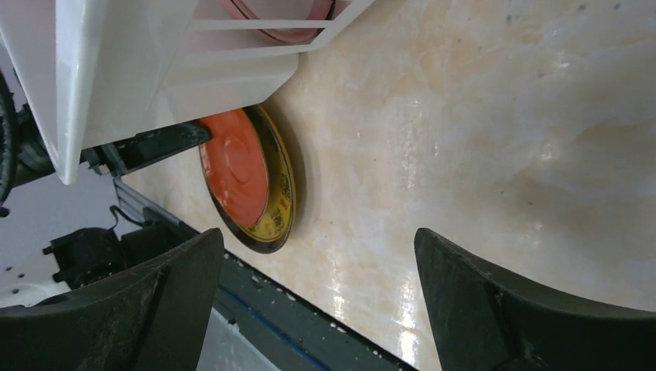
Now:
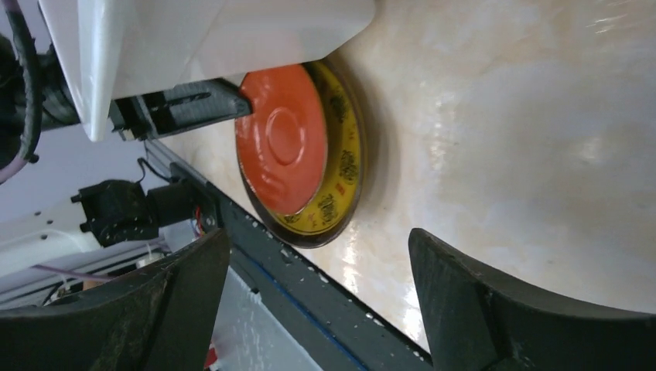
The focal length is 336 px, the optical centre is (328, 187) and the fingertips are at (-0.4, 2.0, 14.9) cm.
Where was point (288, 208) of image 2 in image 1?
[249, 220]
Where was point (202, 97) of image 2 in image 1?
[164, 131]
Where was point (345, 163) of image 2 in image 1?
[284, 184]
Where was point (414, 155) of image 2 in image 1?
[345, 173]
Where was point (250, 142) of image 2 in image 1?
[212, 166]
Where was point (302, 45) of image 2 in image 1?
[241, 94]
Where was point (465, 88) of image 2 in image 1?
[374, 115]
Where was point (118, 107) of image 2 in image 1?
[92, 148]
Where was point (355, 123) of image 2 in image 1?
[286, 152]
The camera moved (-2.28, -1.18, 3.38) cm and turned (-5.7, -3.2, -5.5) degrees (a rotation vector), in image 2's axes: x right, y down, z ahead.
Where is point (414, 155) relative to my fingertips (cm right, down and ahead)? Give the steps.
Same point in image 1: (345, 173)
Lens distortion: small
With the camera's turn undone = (345, 173) rotated by (5.7, 3.2, 5.5) degrees = (367, 142)
Parallax in x = 367 - 414 = -47 px
Pixels from centre = 367 - 328 = 39 px
Depth = (focal length * move right - pixels from centre * move ahead) / parallax = (336 * (-2.28) - 39 * 3.38) / (-47) = (-766.08 - 131.82) / (-47) = -897.9 / (-47) = 19.1 cm
Right of the camera = (x - centre x) * depth / focal length = (414 - 328) * 19.1 / 336 = 4.9 cm
Down from the camera = (y - centre y) * depth / focal length = (155 - 187) * 19.1 / 336 = -1.8 cm
From the fingertips = (right, down, depth) - fingertips = (4.9, -1.8, 19.1) - (-0.4, 2.0, 14.9) = (5.3, -3.8, 4.2) cm
Would the fingertips close on that exact spot? no
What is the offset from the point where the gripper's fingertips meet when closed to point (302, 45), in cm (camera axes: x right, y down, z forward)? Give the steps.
Same point in image 1: (241, 94)
Lens distortion: small
With the camera's turn undone = (241, 94) rotated by (5.7, 3.2, 5.5) degrees = (269, 51)
Parallax in x = 269 - 302 = -33 px
Pixels from centre = 269 - 328 = -59 px
Depth = (focal length * move right - pixels from centre * move ahead) / parallax = (336 * (-2.28) - (-59) * 3.38) / (-33) = (-766.08 - (-199.42)) / (-33) = -566.66 / (-33) = 17.2 cm
Right of the camera = (x - centre x) * depth / focal length = (302 - 328) * 17.2 / 336 = -1.3 cm
Down from the camera = (y - centre y) * depth / focal length = (45 - 187) * 17.2 / 336 = -7.3 cm
From the fingertips = (right, down, depth) - fingertips = (-1.3, -7.3, 17.2) - (-0.4, 2.0, 14.9) = (-0.9, -9.3, 2.3) cm
Would the fingertips close on that exact spot? no
